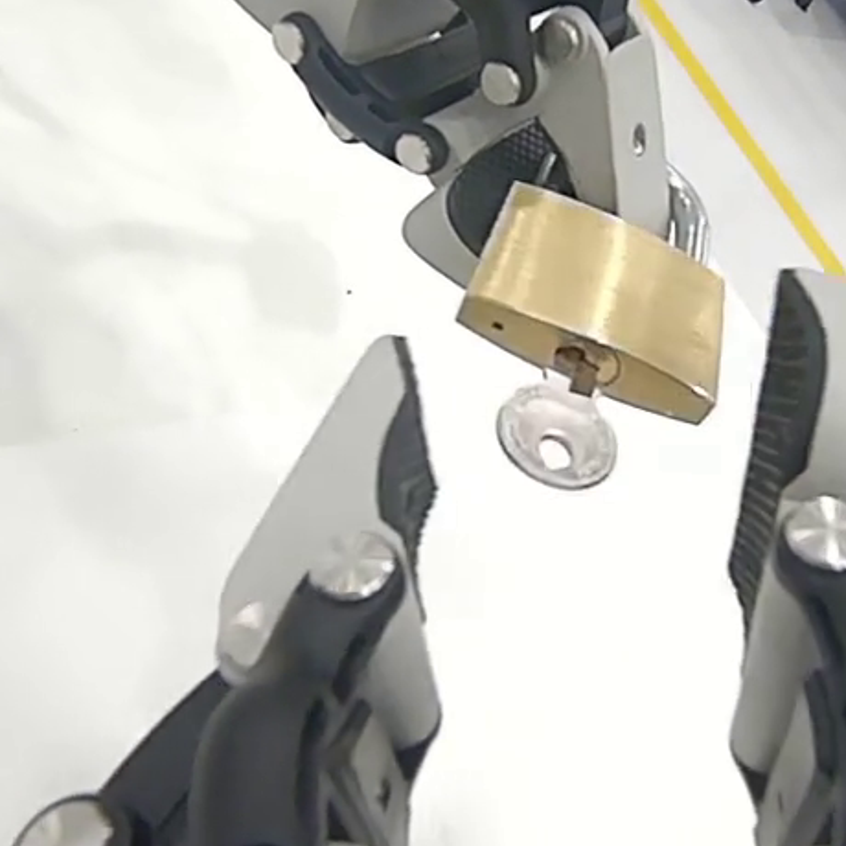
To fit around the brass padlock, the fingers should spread 3.1 cm.
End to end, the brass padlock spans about 4.6 cm.
